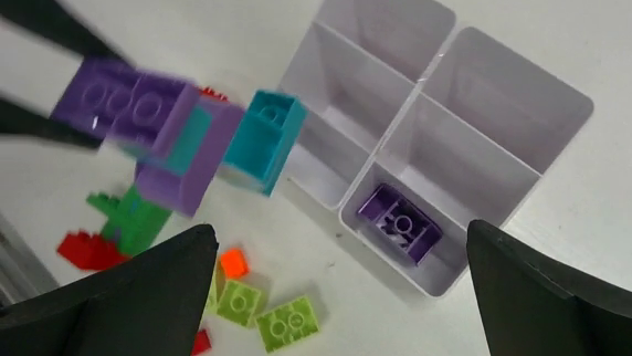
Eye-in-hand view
Knock the purple brick near (126, 105) into the lime green brick near (291, 322): which way does the lime green brick near (291, 322) go on camera, left or right?
right

If a robot used the purple brick near (126, 105)'s position as its estimate of where the lime green brick near (291, 322) is, which way would that estimate be off in the image, left or right?
left

Would the purple brick near (126, 105) have a bigger row number than the lime green brick near (291, 322) in an image array where row 0 is the top?
no

